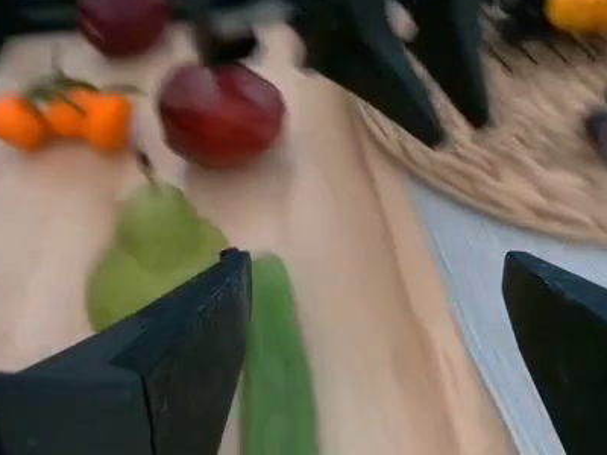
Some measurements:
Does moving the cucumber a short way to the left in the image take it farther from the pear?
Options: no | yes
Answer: no
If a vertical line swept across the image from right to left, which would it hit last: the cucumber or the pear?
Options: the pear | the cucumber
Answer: the pear
